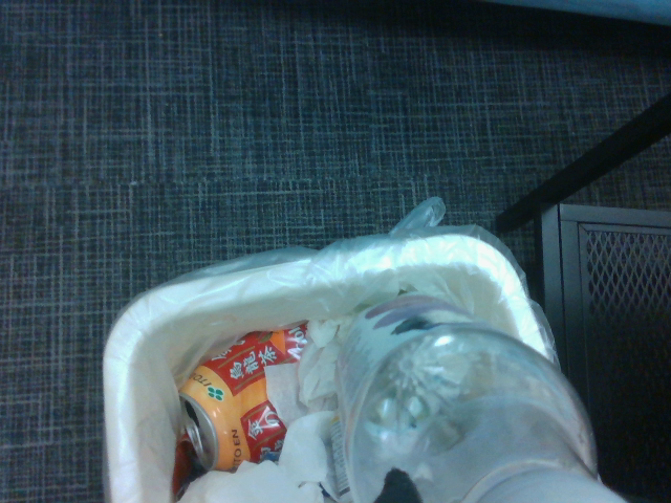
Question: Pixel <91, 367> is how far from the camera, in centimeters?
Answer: 69.9

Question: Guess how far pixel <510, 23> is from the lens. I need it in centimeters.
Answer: 87.4

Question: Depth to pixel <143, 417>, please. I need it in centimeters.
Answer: 34.0

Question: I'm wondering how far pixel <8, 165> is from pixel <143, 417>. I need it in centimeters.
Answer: 52.0

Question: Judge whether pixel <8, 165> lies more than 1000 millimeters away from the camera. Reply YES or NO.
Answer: NO

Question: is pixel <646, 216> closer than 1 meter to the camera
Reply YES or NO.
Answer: YES

